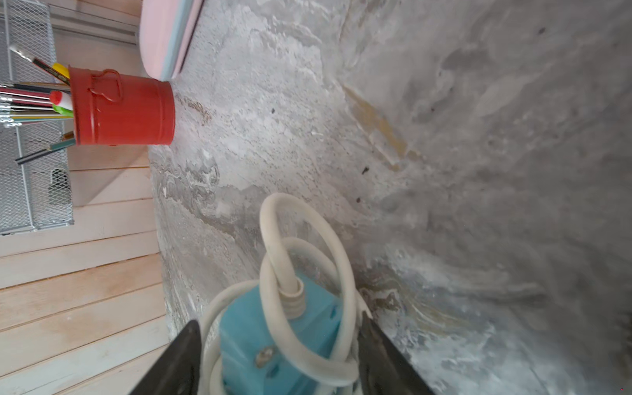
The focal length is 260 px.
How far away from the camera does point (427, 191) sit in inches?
4.73

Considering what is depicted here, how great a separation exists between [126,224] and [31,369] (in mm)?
269

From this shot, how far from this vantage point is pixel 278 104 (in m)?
0.182

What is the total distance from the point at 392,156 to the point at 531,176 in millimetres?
49

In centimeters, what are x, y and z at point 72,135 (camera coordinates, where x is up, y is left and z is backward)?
(7.4, 31.0, -29.0)

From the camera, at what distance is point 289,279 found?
0.104m

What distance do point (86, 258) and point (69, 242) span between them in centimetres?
4.1

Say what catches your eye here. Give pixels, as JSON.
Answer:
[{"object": "cord", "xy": [266, 235]}]

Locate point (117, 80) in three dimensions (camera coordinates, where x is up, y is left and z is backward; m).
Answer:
(0.140, 0.254, -0.296)

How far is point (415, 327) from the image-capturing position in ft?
0.434

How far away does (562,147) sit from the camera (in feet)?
0.298

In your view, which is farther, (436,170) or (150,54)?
(150,54)

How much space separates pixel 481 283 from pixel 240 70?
8.25 inches

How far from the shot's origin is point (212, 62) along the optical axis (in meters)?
0.245

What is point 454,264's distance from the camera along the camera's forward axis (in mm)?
117

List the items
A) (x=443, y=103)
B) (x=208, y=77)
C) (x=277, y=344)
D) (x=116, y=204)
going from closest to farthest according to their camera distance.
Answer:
(x=277, y=344) → (x=443, y=103) → (x=208, y=77) → (x=116, y=204)

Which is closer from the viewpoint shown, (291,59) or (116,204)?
(291,59)

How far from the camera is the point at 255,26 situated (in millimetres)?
190
